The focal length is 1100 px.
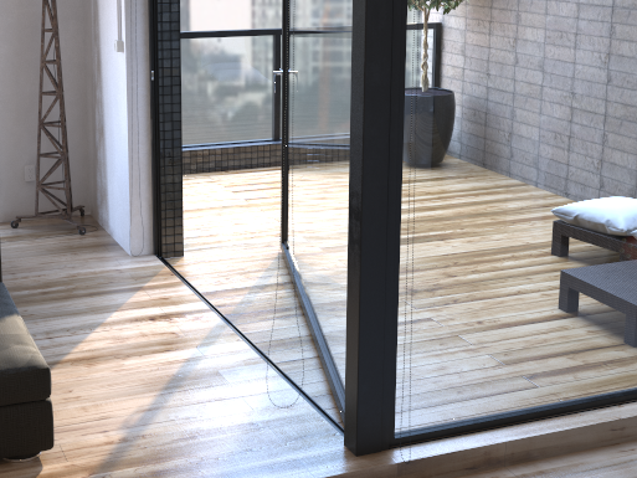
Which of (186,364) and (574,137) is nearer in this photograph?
(574,137)

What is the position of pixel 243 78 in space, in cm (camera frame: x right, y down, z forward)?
(-57, -123, 838)

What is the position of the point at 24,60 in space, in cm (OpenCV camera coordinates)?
(-179, -109, 656)

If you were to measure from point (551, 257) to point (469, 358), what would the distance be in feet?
1.57

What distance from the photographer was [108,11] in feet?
19.9

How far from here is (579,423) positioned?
4216mm

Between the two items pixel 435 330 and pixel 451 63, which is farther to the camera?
pixel 435 330

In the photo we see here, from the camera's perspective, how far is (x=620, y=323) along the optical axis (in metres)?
4.33

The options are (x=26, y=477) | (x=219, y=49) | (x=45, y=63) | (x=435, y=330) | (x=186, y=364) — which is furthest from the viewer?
(x=219, y=49)

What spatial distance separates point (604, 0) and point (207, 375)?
7.00ft

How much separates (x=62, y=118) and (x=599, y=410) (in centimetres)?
359

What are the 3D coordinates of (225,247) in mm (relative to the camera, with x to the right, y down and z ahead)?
(-547, 50, 6442)

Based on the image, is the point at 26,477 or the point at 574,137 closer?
the point at 26,477

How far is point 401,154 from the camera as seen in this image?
12.2 feet

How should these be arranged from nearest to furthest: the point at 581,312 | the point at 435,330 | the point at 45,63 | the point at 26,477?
1. the point at 26,477
2. the point at 435,330
3. the point at 581,312
4. the point at 45,63

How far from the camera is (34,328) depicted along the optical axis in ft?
16.5

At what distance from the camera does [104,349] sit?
4808mm

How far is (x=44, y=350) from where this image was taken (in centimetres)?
478

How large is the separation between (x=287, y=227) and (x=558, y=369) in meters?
2.26

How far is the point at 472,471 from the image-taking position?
159 inches

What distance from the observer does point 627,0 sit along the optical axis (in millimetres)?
3953

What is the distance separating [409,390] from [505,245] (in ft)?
2.05

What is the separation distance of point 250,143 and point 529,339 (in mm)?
4671
